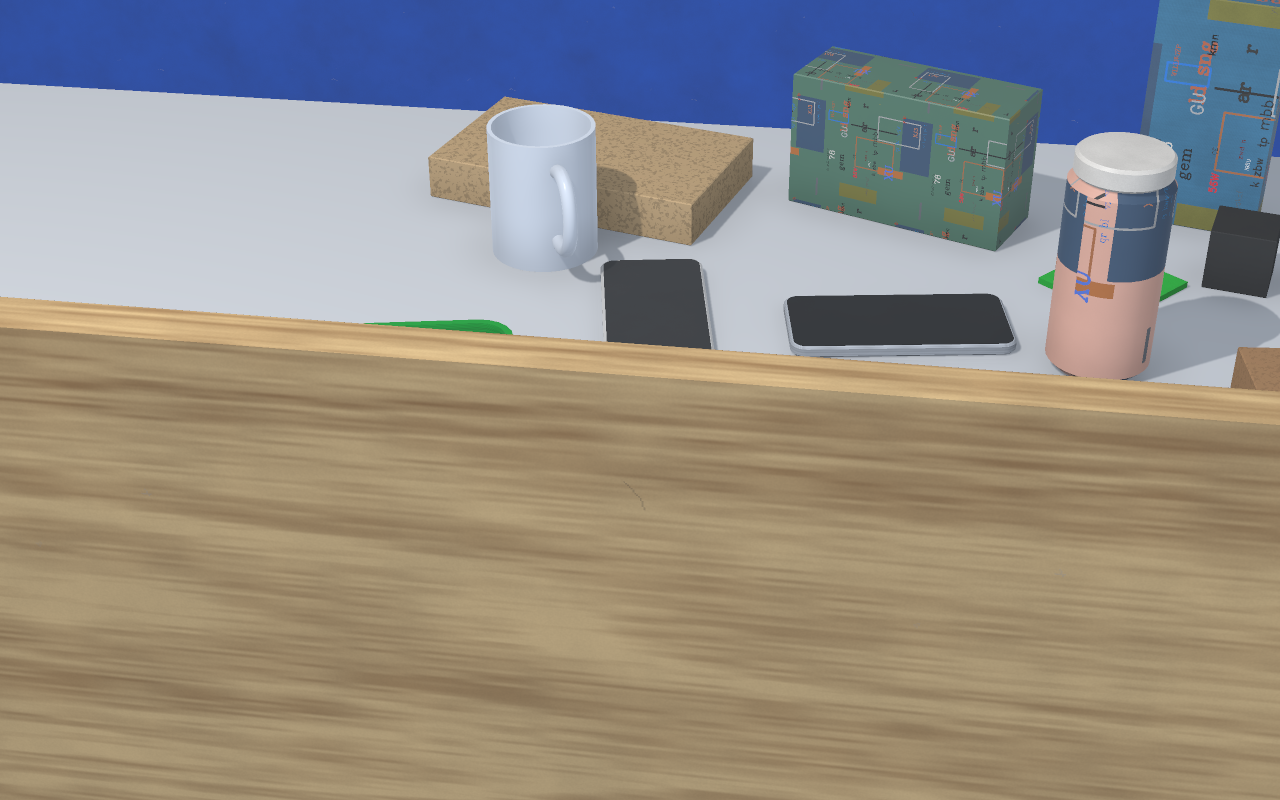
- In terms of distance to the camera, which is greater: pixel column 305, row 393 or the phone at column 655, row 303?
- The phone at column 655, row 303 is the more distant one.
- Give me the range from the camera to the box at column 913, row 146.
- Approximately 1.3 metres.
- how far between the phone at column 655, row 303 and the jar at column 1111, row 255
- Straight line: 0.3 metres.
